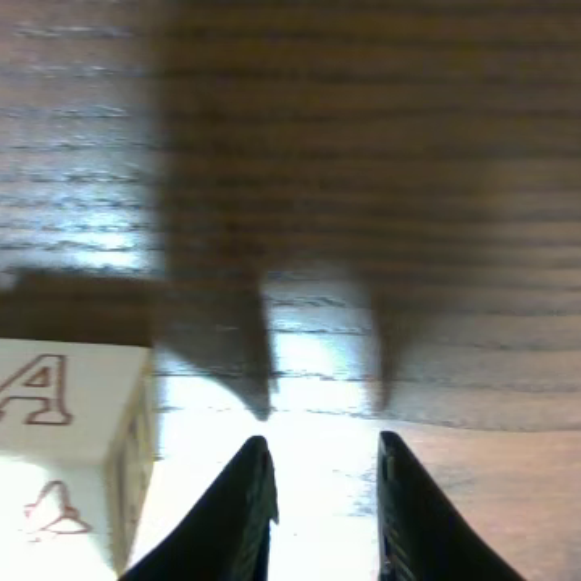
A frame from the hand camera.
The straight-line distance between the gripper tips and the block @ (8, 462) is 0.05m.
